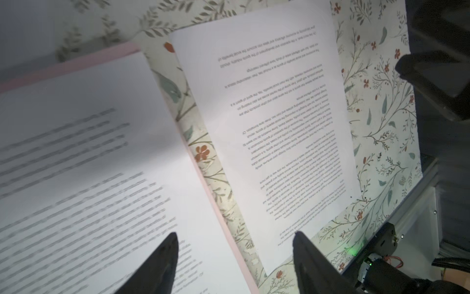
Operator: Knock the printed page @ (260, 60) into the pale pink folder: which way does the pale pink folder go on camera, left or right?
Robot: left
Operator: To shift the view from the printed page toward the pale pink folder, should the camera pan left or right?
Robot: left
